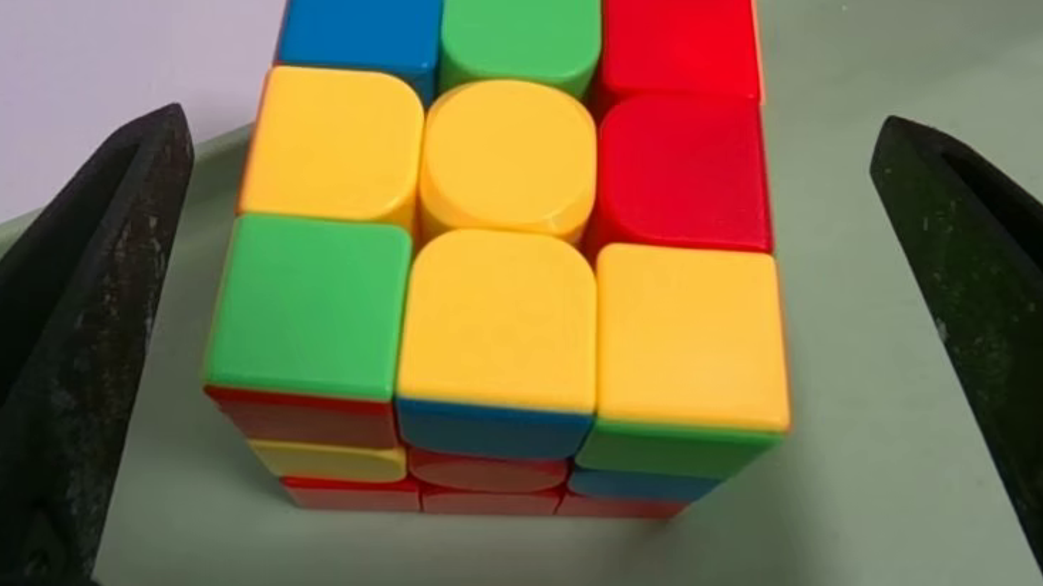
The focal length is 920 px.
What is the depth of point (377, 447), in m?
0.10
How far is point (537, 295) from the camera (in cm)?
9.1
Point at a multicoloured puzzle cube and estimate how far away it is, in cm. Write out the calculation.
Pixel: (495, 342)
Edges: (236, 223), (772, 247)
Span in the image = √((772 - 236)² + (247 - 223)²) = 537 px
True span ≈ 5.5 cm
Depth = focal length × true span / span in the image = 920 × 5.5 / 537 = 9.4 cm
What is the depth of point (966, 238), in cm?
10.0
